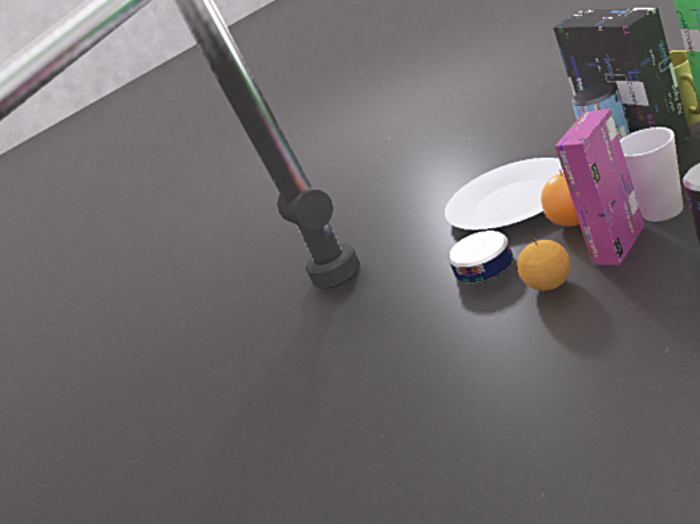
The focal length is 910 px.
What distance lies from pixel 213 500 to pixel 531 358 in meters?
0.397

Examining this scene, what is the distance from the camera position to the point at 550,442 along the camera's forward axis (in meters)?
0.899

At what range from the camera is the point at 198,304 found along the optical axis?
60.04 inches

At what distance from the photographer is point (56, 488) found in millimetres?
1198

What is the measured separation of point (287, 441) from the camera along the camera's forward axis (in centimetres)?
108.2

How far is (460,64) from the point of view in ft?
6.948

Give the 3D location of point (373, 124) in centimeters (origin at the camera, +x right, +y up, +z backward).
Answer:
(5.2, 30.3, -198.6)

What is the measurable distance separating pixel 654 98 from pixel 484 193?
297 millimetres

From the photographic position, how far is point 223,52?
1.226 meters

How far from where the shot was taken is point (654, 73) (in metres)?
1.277

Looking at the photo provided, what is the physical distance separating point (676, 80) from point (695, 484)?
754mm

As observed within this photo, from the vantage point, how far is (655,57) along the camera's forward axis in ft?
4.173

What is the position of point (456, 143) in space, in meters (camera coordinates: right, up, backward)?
(0.199, 0.221, -1.692)

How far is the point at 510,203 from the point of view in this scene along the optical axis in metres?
1.379

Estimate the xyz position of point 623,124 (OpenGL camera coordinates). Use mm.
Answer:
(398, 201, -1309)
